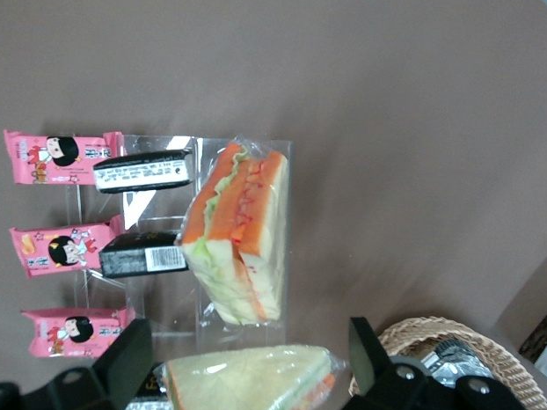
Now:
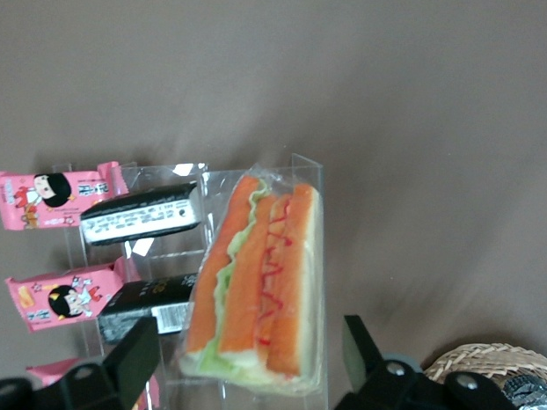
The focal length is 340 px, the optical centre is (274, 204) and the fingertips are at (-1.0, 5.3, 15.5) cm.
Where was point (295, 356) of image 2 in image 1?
[257, 244]
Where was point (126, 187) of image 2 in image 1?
[126, 154]
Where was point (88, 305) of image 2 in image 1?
[83, 256]
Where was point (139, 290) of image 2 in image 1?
[134, 237]
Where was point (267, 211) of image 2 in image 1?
[246, 168]
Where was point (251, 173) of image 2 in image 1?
[236, 141]
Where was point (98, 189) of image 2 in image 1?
[102, 153]
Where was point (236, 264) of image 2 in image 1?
[220, 197]
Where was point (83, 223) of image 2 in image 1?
[95, 173]
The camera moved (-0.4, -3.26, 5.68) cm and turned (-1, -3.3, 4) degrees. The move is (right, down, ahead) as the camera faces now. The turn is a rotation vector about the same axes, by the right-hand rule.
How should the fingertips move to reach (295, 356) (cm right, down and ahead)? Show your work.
Match in image 1: (257, 244)
Lens distortion: small
Corrected for the turn = (257, 244) rotated by (1, 3.3, -4) degrees = (279, 238)
Shift in y = 238 - 356 = -118 px
Pixels from centre = 238 - 204 = 34 px
Depth = (focal length * move down - pixels from centre * move ahead) / shift = (340 * (-3.26) - 34 * 5.68) / (-118) = (-1108.4 - 193.12) / (-118) = -1301.52 / (-118) = 11.0 cm
Right of the camera = (x - centre x) * depth / focal length = (295 - 274) * 11.0 / 340 = 0.7 cm
Down from the camera = (y - centre y) * depth / focal length = (356 - 204) * 11.0 / 340 = 4.9 cm
Offset = (right, down, depth) - fingertips = (0.7, 4.9, 11.0) - (-1.0, 5.3, 15.5) = (1.7, -0.4, -4.5) cm
Would the fingertips close on that exact spot? maybe
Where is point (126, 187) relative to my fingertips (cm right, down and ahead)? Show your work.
Match in image 1: (126, 154)
Lens distortion: small
Corrected for the turn = (126, 154) rotated by (1, 3.3, -4) degrees = (145, 159)
Shift in y = 159 - 187 = -28 px
Pixels from centre = 159 - 204 = -45 px
Depth = (focal length * move down - pixels from centre * move ahead) / shift = (340 * (-3.26) - (-45) * 5.68) / (-28) = (-1108.4 - (-255.6)) / (-28) = -852.8 / (-28) = 30.5 cm
Right of the camera = (x - centre x) * depth / focal length = (126 - 274) * 30.5 / 340 = -13.3 cm
Down from the camera = (y - centre y) * depth / focal length = (187 - 204) * 30.5 / 340 = -1.5 cm
Offset = (right, down, depth) - fingertips = (-13.3, -1.5, 30.5) - (-1.0, 5.3, 15.5) = (-12.3, -6.8, 15.0) cm
Would the fingertips close on that exact spot? no
